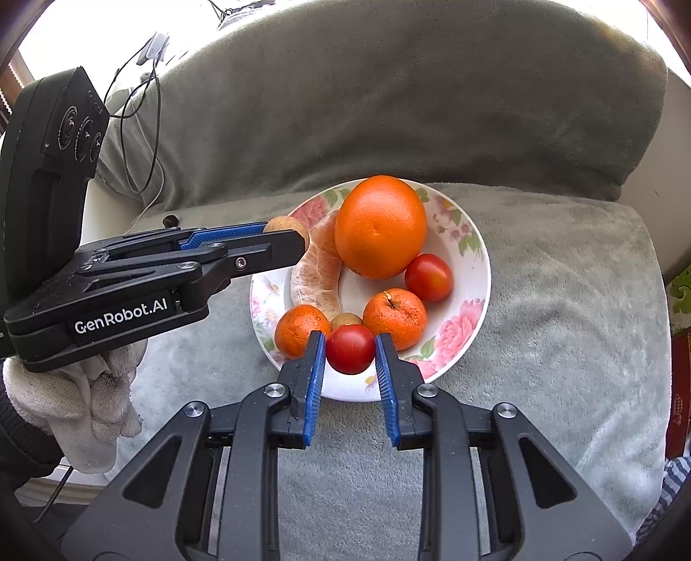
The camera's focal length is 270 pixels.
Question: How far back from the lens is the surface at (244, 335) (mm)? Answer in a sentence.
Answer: Its depth is about 223 millimeters.

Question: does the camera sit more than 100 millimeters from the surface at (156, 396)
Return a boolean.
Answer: true

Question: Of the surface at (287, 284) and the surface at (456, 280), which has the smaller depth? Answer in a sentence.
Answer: That would be the surface at (456, 280).

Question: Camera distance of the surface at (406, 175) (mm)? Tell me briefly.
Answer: About 258 millimeters.

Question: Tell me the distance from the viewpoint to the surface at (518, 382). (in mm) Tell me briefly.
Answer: 145 millimeters from the camera.

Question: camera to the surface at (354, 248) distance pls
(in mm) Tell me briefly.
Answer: Somewhere near 172 millimeters.

